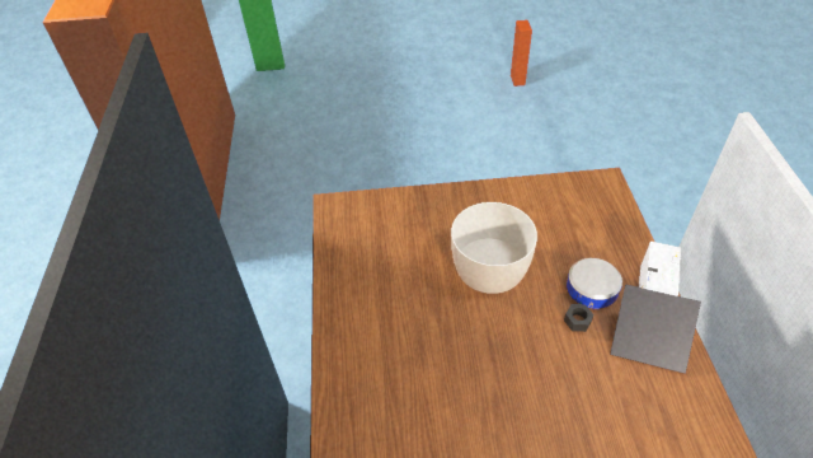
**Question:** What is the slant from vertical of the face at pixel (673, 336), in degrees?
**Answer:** 51°

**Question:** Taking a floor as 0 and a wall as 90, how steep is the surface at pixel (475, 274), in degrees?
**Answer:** 86°

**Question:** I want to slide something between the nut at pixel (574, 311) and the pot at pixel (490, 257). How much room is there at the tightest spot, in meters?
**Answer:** 0.089 m

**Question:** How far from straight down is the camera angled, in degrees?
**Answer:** 42°

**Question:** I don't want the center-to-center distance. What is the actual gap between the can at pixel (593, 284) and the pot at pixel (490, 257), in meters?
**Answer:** 0.064 m

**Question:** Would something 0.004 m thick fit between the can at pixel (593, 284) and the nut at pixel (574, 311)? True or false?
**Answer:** true

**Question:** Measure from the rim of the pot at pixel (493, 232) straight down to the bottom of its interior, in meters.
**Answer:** 0.082 m

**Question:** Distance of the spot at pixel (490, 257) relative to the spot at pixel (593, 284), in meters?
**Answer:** 0.180 m

